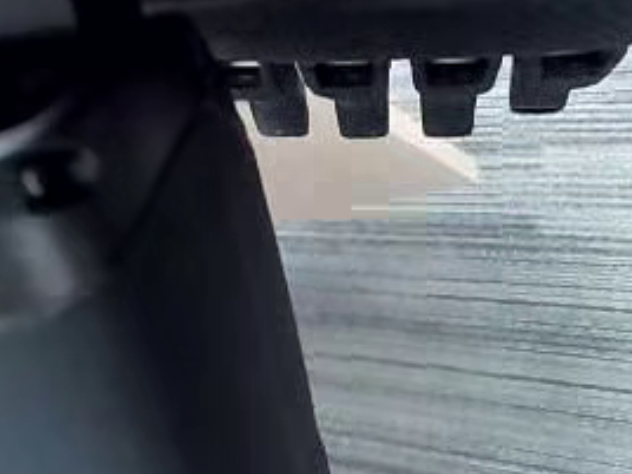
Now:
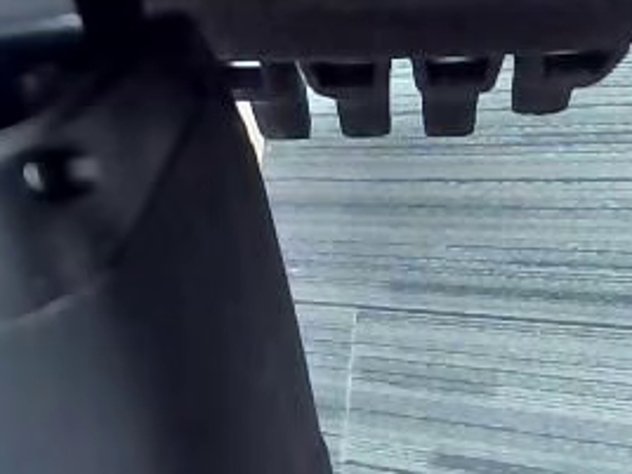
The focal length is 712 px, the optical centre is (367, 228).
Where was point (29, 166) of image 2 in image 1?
on the gripper
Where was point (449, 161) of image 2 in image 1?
hidden
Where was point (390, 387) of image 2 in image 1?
out of view
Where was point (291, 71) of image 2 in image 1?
on the gripper
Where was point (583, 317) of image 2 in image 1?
out of view
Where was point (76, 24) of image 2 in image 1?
on the gripper
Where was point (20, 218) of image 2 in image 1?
on the gripper
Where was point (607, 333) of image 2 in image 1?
out of view
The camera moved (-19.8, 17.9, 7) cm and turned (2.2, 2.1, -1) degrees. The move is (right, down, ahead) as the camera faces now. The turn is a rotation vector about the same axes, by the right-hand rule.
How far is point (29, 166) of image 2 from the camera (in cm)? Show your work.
Same point in image 1: it moves with the camera, so can't triangulate
Estimated depth: about 4.8 cm
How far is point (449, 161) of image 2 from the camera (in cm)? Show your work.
Same point in image 1: hidden, so can't triangulate
Estimated depth: about 59.7 cm
